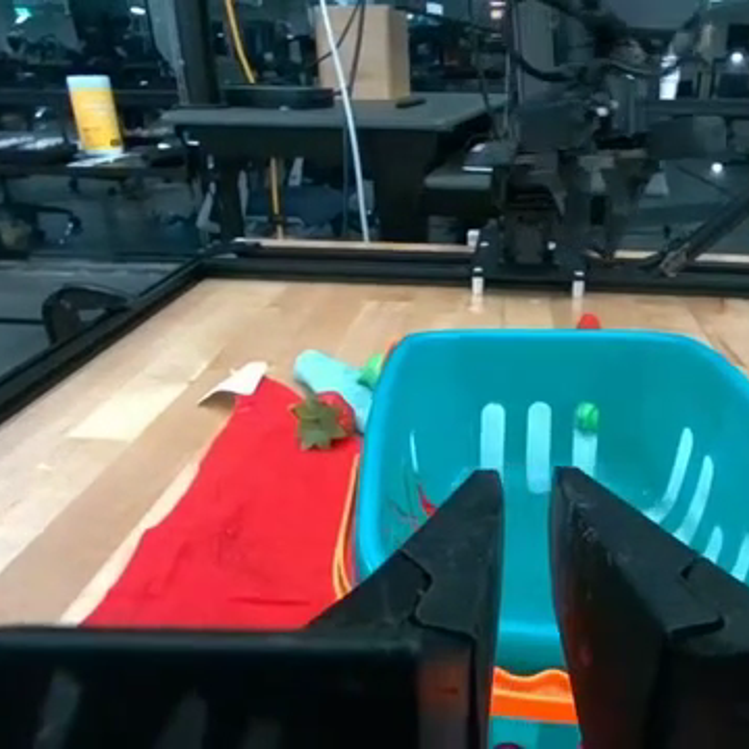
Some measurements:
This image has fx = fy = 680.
**Question:** Should the robot shift its gripper right or left to close the space between the gripper and the red cloth at <231, 562>?
**Answer:** Left.

**Question:** Considering only vertical motion in the image, which direction moves the gripper toward the red cloth at <231, 562>?
**Answer:** Down.

**Question:** What lateral direction in this image must the small teal plastic basket at <693, 448> travel to become aligned with the gripper?
**Answer:** Left.

